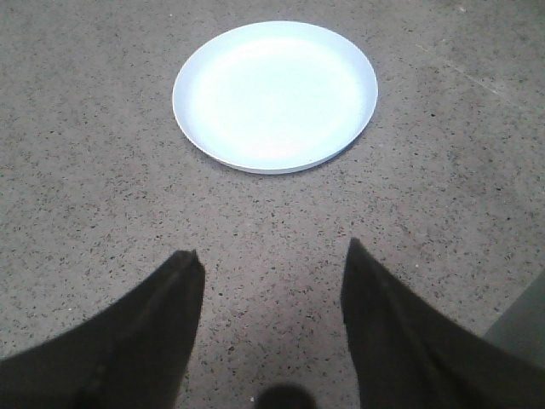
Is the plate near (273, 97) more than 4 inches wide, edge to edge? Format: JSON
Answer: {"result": true}
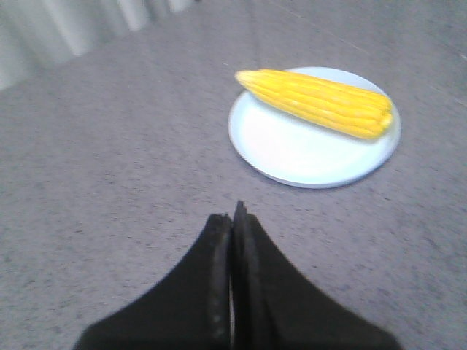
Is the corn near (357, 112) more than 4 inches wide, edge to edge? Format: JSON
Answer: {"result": false}
